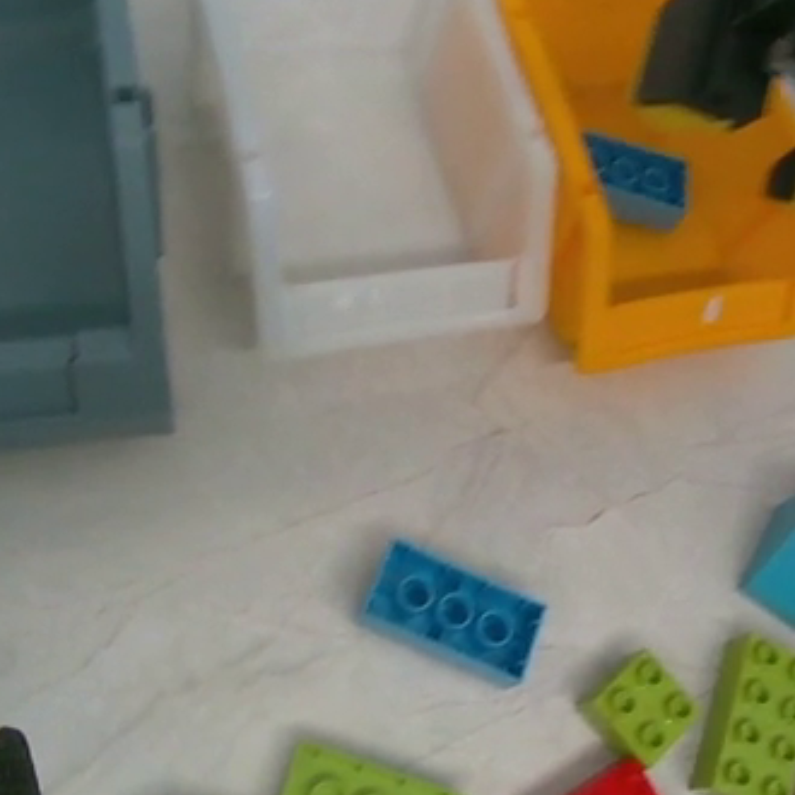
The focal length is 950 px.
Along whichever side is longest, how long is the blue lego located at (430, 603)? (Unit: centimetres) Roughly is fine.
6 cm or so.
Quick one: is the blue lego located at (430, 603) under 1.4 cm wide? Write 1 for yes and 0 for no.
0
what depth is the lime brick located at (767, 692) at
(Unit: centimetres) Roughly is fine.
It's about 36 cm away.
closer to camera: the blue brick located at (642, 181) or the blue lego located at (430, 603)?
The blue lego is the nearer one.
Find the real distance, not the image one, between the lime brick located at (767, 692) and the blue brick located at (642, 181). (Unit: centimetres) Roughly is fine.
Approximately 23 cm.
